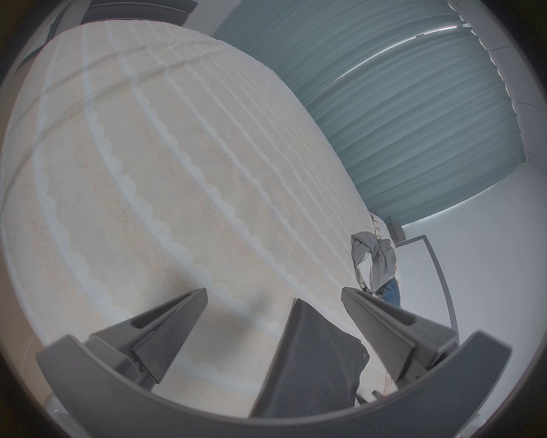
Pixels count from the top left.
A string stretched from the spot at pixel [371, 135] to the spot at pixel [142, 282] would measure 66.0 inches.
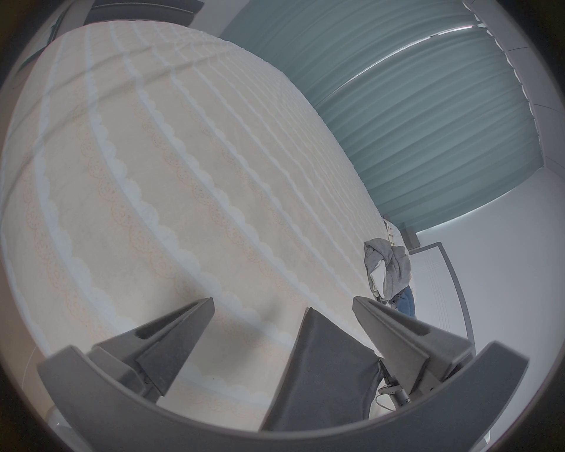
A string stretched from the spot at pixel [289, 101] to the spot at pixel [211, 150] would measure 23.1 inches.
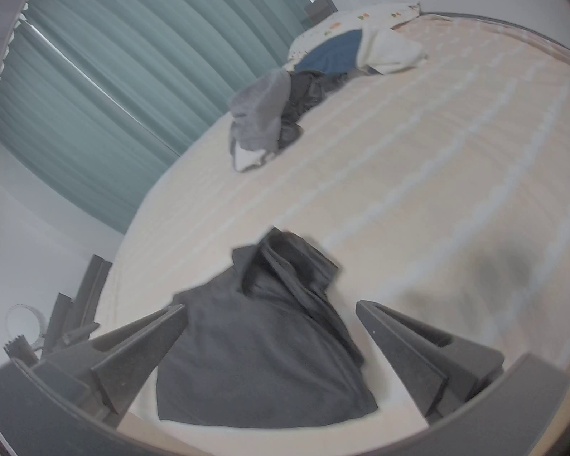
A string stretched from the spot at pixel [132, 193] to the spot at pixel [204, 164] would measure 67.5 inches.
